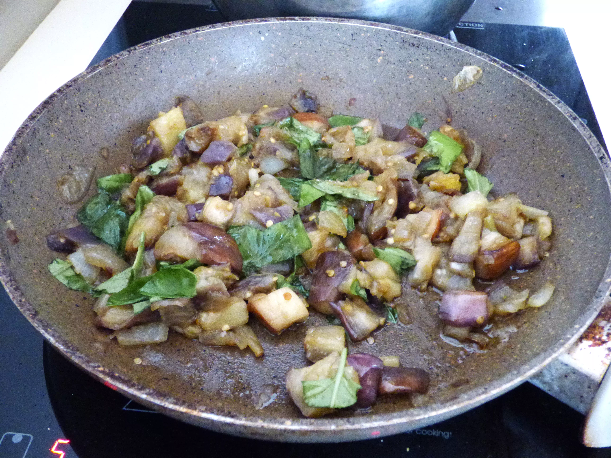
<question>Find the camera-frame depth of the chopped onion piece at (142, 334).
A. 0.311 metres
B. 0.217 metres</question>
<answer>A</answer>
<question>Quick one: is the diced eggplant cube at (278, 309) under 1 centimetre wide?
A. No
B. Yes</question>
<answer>A</answer>
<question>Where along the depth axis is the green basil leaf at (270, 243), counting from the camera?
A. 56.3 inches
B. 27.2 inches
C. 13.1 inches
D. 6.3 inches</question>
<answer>C</answer>
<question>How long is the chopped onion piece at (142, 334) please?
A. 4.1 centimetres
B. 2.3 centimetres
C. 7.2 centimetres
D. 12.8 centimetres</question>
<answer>B</answer>
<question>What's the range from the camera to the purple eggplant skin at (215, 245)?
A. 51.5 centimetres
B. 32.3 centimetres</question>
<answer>B</answer>
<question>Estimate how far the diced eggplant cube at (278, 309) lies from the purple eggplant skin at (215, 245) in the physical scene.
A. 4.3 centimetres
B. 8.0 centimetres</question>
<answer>A</answer>
